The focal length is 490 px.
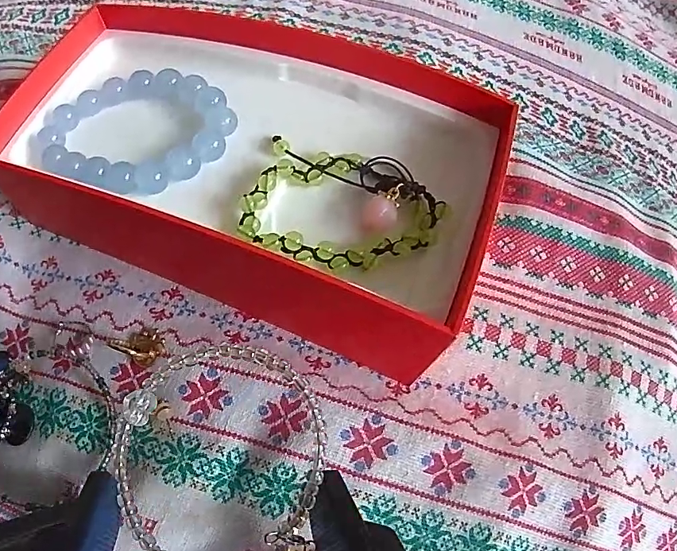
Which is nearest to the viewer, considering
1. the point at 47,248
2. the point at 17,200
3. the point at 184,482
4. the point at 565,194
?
the point at 184,482

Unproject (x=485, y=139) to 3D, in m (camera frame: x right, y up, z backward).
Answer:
(0.059, 0.053, -0.180)

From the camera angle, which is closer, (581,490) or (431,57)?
(581,490)

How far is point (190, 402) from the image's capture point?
170 mm

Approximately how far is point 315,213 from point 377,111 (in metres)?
0.054

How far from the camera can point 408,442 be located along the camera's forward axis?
16.8 cm

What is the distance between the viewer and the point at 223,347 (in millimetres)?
179

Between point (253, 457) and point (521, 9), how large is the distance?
13.03 inches

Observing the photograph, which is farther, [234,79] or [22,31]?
[22,31]

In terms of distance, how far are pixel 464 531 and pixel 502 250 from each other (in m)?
0.122

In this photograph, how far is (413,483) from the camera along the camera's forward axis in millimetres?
163

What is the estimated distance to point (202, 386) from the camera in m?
0.173

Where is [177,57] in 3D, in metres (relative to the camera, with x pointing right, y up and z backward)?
(-0.065, 0.100, -0.196)

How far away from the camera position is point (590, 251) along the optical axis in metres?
0.215

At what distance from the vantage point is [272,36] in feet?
0.617

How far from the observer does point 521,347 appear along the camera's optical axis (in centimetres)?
19.5

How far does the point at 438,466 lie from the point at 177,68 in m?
0.193

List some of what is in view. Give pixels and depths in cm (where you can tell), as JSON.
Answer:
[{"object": "clear bead bracelet", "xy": [218, 460]}, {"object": "blue bracelet", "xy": [138, 134]}, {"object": "patterned cloth", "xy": [631, 428], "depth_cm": 17.9}]
